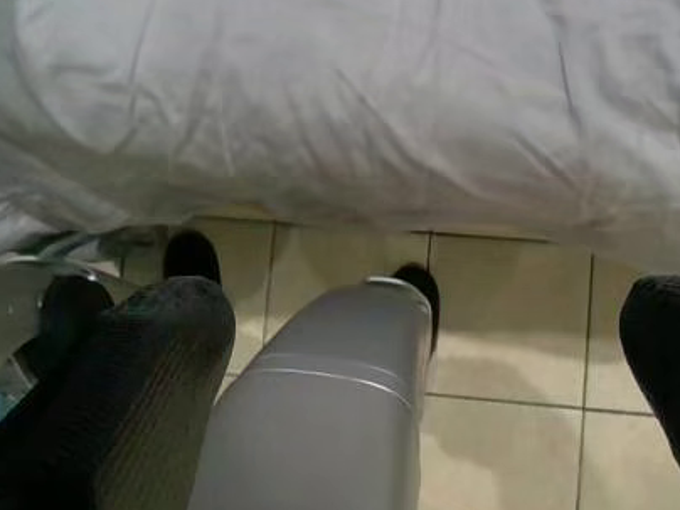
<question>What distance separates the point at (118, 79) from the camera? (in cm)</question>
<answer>~37.1 centimeters</answer>
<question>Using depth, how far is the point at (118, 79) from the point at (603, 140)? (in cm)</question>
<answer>~25.9 centimeters</answer>
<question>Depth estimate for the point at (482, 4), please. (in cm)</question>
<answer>~33.5 centimeters</answer>
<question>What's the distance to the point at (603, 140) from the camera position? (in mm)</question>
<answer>~354 millimeters</answer>
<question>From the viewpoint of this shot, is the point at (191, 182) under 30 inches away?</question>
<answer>Yes</answer>
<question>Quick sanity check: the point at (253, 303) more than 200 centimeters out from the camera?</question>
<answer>No</answer>
